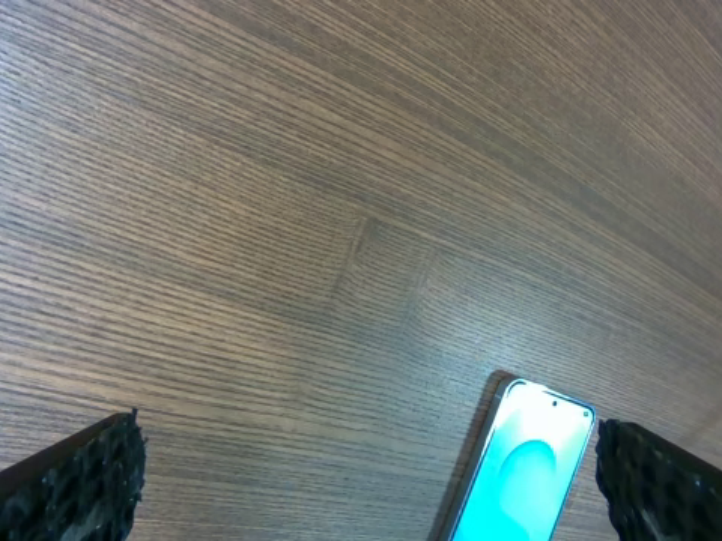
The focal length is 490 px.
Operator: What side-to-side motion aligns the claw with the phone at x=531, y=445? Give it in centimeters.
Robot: Close to 7.9 centimeters to the right.
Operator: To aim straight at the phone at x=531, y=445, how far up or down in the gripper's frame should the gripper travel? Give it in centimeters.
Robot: 11.9 centimeters down in the wrist view.
